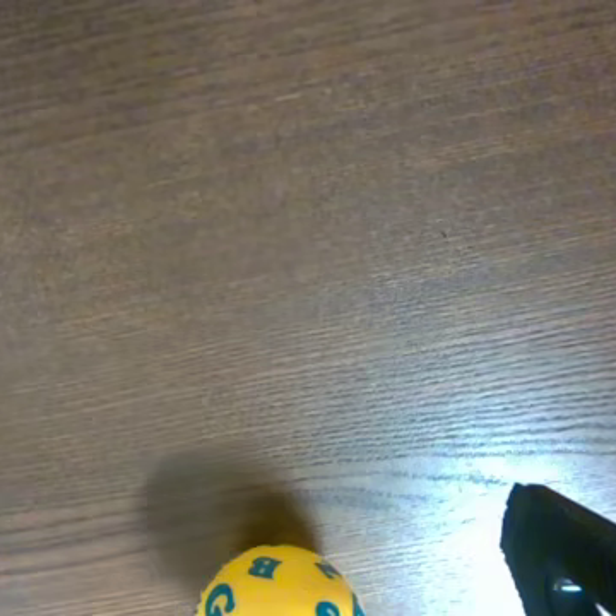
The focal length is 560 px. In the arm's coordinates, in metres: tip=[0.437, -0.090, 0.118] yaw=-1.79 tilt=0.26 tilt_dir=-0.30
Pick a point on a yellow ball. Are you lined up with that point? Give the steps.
Yellow ball: at (278, 582)
Where the gripper would land: (246, 340)
Error right in the image ~ 0.011 m
Error up in the image ~ -0.076 m
Image right, in the arm's axes = (cos(yaw), sin(yaw)) = (cos(-1.79), sin(-1.79)) = (-0.217, -0.976)
Image up, in the arm's axes = (-sin(yaw), cos(yaw)) = (0.976, -0.217)
Move = error right * image right + error up * image up = 0.011 * (-0.217, -0.976) + (-0.076) * (0.976, -0.217) = (-0.077, 0.006) m
New position = tip + move = (0.437, -0.090) + (-0.077, 0.006) = (0.360, -0.084) m
Length of the move = sqrt((-0.077)**2 + 0.006**2) = 0.077 m
Lined up (within 0.02 m)? 0.077 >= 0.02, so no
